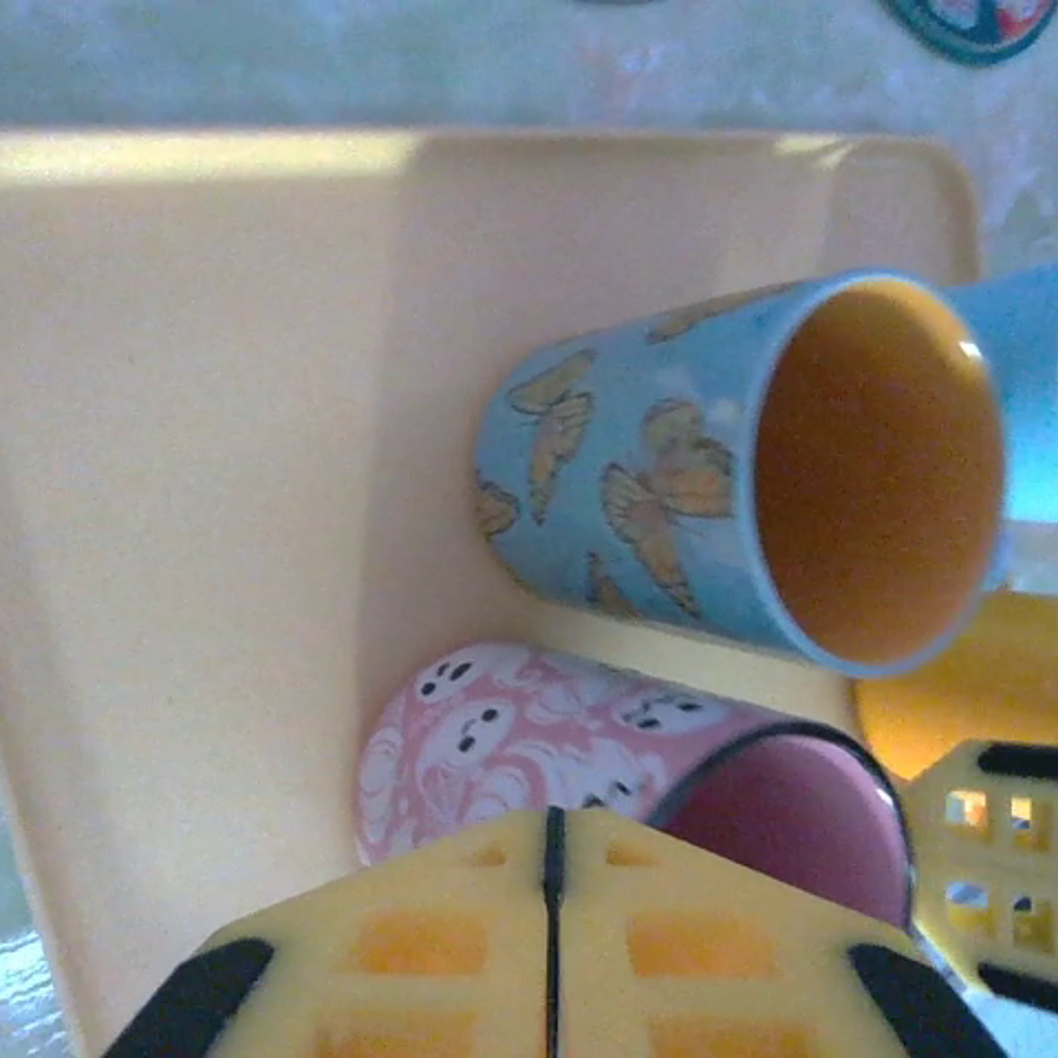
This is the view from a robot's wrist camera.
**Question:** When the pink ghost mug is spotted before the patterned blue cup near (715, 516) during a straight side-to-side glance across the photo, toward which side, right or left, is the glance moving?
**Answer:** right

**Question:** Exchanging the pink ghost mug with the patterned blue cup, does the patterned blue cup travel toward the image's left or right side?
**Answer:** left

